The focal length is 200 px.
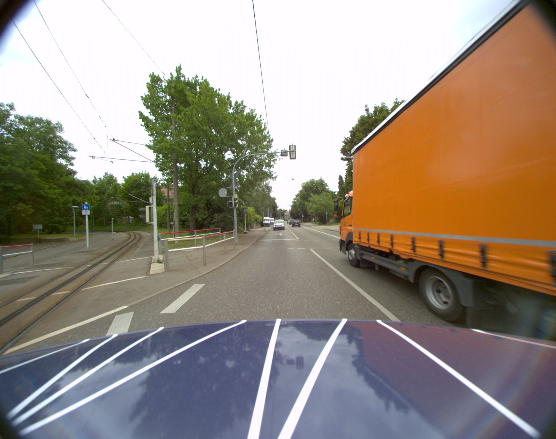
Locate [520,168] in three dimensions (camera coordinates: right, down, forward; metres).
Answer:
(2.18, -0.48, 1.76)

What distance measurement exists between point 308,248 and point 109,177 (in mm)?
72743

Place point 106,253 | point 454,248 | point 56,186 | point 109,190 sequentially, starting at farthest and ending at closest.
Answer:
point 109,190 → point 56,186 → point 106,253 → point 454,248

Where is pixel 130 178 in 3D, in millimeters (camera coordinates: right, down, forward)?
(-34132, -9993, 44749)

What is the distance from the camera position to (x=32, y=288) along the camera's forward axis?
18.1 ft

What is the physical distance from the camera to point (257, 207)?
182ft

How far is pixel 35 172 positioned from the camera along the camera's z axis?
1728cm

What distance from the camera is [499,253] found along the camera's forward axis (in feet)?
6.26

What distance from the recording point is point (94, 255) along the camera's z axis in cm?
1148

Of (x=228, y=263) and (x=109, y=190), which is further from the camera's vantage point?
(x=109, y=190)

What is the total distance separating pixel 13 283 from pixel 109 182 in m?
69.0

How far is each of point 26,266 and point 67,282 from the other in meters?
6.26

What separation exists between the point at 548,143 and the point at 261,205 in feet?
174

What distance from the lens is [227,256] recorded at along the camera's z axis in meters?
8.57

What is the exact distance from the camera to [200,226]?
25.7 metres

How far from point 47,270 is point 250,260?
8.10 metres

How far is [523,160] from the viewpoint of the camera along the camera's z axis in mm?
1761

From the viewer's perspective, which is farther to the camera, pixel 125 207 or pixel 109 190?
pixel 109 190

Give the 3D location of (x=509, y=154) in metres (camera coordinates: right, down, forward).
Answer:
(2.21, -0.64, 1.87)

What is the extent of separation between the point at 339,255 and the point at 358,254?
278 centimetres

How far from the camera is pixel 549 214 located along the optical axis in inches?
62.7

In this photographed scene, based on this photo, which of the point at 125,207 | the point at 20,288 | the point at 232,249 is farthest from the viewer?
the point at 125,207

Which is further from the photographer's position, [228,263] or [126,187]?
[126,187]
